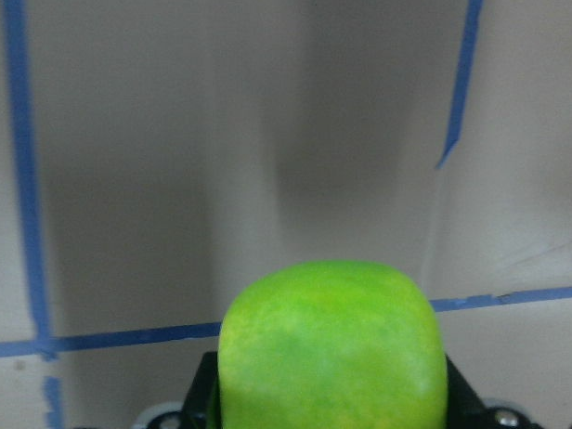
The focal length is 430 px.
Figure out whether the spot at pixel (549, 186) or the spot at pixel (6, 325) is nearer the camera. -> The spot at pixel (6, 325).
How far does the spot at pixel (517, 112) sit from the spot at pixel (549, 186)? -> 6.1 cm.
Distance of the spot at pixel (409, 211) from the lens? -> 28.1 cm.
Work out how far the spot at pixel (376, 218) is from the camera's viewpoint. -> 27.7 cm.
If I'm looking through this camera, how far away is the spot at pixel (473, 288)? -> 31.1 cm.
In this picture, how far from the camera is the spot at pixel (508, 96)? -> 27.3 cm.
Let me know the depth of the spot at pixel (517, 112). -> 27.8 cm.
